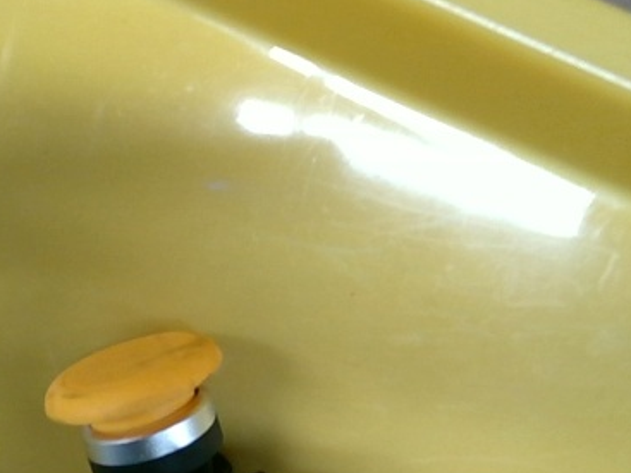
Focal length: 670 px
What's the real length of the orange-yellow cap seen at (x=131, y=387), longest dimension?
about 3.6 cm
